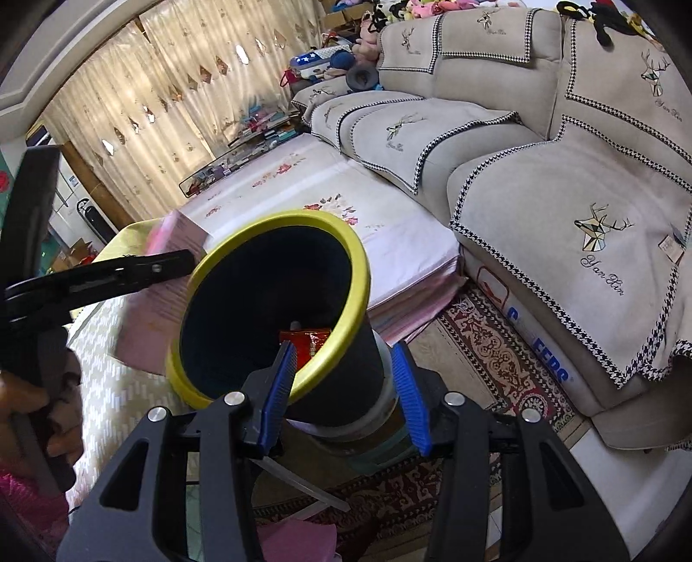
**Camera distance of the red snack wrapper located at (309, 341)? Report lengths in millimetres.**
Roughly 405 millimetres.

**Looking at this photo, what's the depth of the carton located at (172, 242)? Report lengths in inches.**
Approximately 6.2 inches.

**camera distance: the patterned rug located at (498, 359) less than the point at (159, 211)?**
yes

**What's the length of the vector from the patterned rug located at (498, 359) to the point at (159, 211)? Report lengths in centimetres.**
I get 308.3 centimetres.

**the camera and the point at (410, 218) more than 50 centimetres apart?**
yes

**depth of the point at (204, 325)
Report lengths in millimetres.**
Approximately 290 millimetres.

